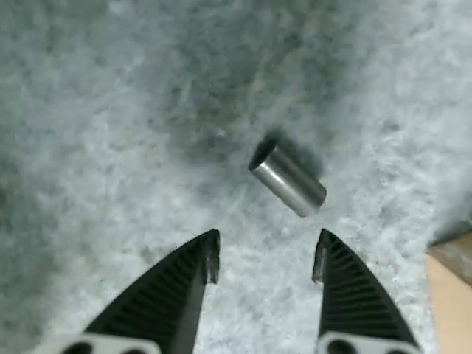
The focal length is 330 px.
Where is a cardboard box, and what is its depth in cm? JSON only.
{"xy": [450, 258], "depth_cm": 18.0}
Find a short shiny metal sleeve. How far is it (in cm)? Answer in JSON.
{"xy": [289, 181], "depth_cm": 15.4}
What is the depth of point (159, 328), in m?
0.082
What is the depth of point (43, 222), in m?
0.143
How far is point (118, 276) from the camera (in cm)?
15.6
